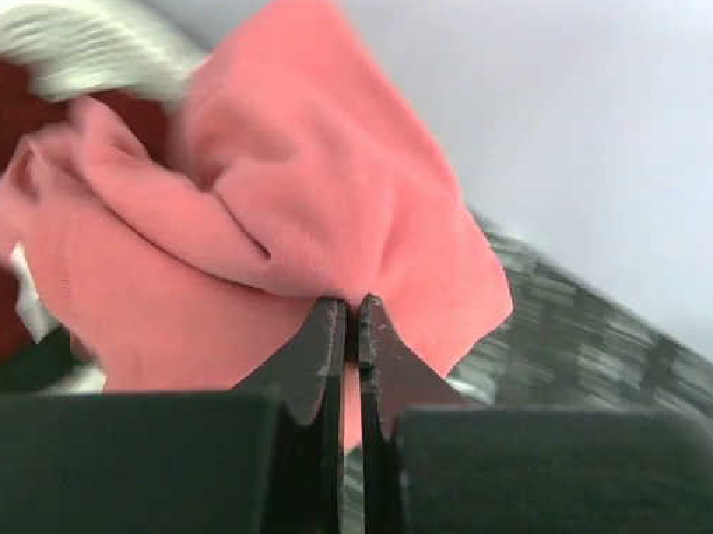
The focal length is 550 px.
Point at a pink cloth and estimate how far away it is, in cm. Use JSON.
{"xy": [306, 186], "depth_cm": 15.1}
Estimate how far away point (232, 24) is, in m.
0.50
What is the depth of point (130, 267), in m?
0.16
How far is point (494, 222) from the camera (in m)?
0.65
